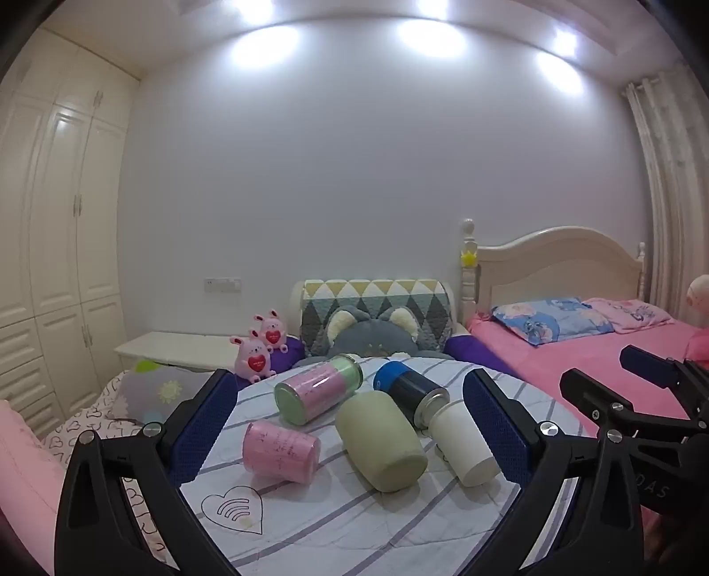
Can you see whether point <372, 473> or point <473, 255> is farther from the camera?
point <473, 255>
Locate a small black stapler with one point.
can't see any small black stapler
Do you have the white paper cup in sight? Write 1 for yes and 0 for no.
1
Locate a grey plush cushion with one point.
<368, 335>
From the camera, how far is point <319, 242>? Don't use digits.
one hundred thirty-two centimetres
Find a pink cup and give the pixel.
<279, 451>
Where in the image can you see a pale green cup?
<382, 441>
